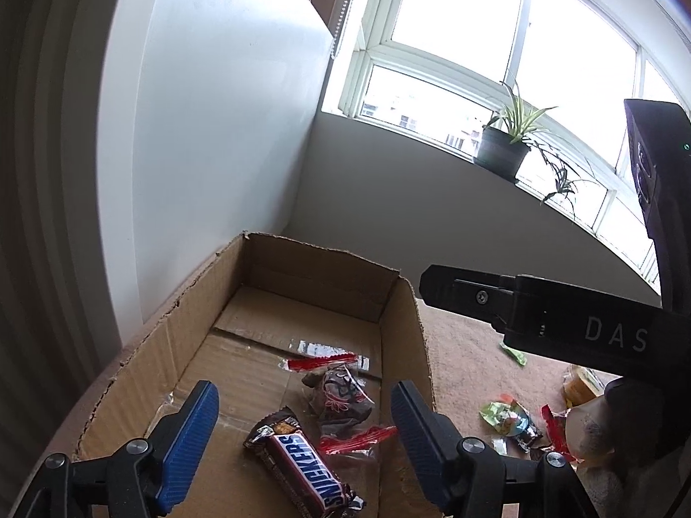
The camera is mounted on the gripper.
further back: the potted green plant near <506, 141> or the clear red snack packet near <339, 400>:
The potted green plant
